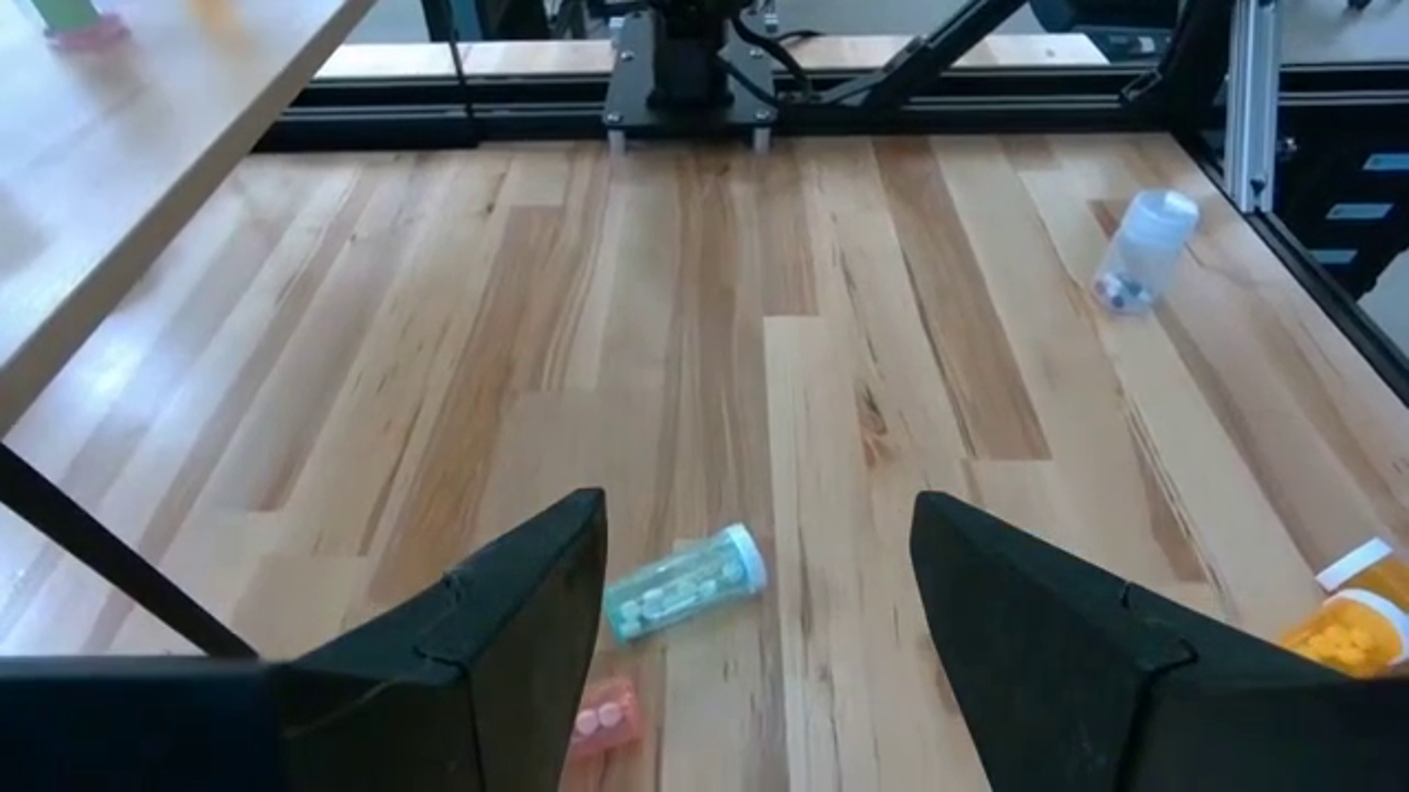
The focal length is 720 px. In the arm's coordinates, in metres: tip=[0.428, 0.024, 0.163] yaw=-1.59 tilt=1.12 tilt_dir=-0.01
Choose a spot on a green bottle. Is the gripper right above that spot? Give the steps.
Green bottle: pixel (685, 584)
Spot straight below the gripper: below the picture
Error right in the picture ≈ -0.025 m
Error up in the picture ≈ 0.079 m
Picture right, in the arm's axes = (cos(yaw), sin(yaw)) = (cos(-1.59), sin(-1.59)) = (-0.019, -1.000)
Picture up, in the arm's axes = (-sin(yaw), cos(yaw)) = (1.000, -0.019)
Move = error right × picture right + error up × picture up = -0.025 × (-0.019, -1.000) + 0.079 × (1.000, -0.019) = (0.079, 0.023) m
New position = tip + move = (0.428, 0.024) + (0.079, 0.023) = (0.507, 0.047) m
Length of the move = √(0.079² + 0.023²) = 0.082 m
Lined up (within 0.02 m)? 0.082 ≥ 0.02, so no
